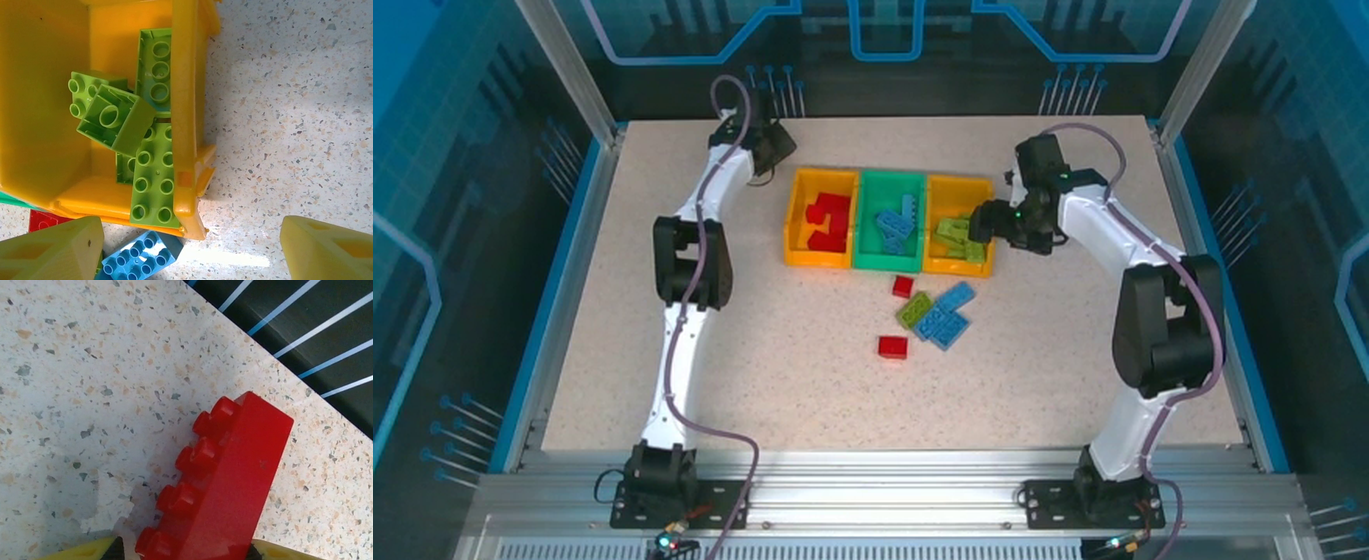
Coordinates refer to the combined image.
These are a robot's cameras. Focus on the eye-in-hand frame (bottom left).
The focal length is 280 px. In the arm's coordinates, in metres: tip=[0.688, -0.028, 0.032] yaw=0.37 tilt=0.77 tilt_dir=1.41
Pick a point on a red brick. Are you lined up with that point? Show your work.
Red brick: at (223, 501)
Spot straight below the gripper: (181, 552)
Error right in the picture ≈ 0.007 m
Error up in the picture ≈ 0.017 m
Picture right, in the arm's axes = (cos(yaw), sin(yaw)) = (cos(0.37), sin(0.37)) = (0.932, 0.362)
Picture up, in the arm's axes = (-sin(yaw), cos(yaw)) = (-0.362, 0.932)
Move = error right * picture right + error up * picture up = 0.007 * (0.932, 0.362) + 0.017 * (-0.362, 0.932) = (0.000, 0.018) m
Target = tip + move = (0.688, -0.028) + (0.000, 0.018) = (0.688, -0.010) m
Length of the move = sqrt(0.000^2 + 0.018^2) = 0.018 m
Lined up (within 0.02 m)? 0.018 < 0.02, so yes
